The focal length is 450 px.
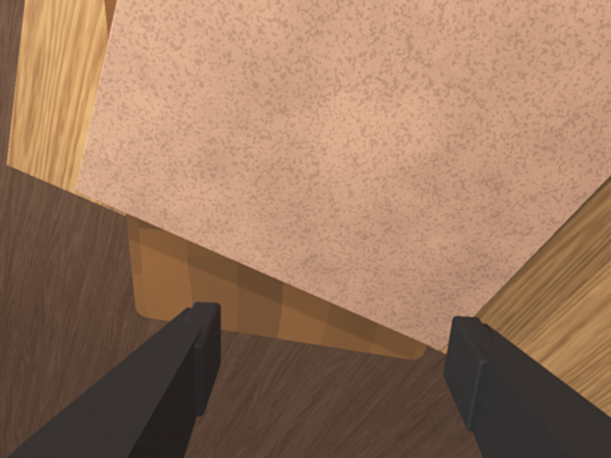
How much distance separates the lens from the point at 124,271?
1.20 metres

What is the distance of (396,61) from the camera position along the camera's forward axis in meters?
0.21

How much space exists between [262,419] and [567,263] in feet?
4.47

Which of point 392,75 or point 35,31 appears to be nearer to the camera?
point 392,75

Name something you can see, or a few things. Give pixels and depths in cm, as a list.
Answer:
- box [358,139]: 22.7 cm

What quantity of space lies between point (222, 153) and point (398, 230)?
10.6 centimetres

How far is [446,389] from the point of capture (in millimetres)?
1326

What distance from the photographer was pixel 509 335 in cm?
34.0

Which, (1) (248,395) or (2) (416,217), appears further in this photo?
(1) (248,395)

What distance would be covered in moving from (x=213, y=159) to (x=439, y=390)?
128.8 cm

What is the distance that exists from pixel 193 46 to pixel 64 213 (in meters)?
1.06

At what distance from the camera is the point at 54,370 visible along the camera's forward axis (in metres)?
1.45

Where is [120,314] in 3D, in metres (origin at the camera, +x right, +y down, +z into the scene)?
(-0.530, 0.245, 1.285)

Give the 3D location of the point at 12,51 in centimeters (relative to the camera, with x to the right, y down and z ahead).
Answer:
(-59.8, -36.4, 91.6)

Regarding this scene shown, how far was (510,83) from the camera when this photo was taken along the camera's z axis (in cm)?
20.7

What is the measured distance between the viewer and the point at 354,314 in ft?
1.12

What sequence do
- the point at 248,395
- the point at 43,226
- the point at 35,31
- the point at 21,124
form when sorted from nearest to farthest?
1. the point at 35,31
2. the point at 21,124
3. the point at 43,226
4. the point at 248,395

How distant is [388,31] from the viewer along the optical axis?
20.0 centimetres
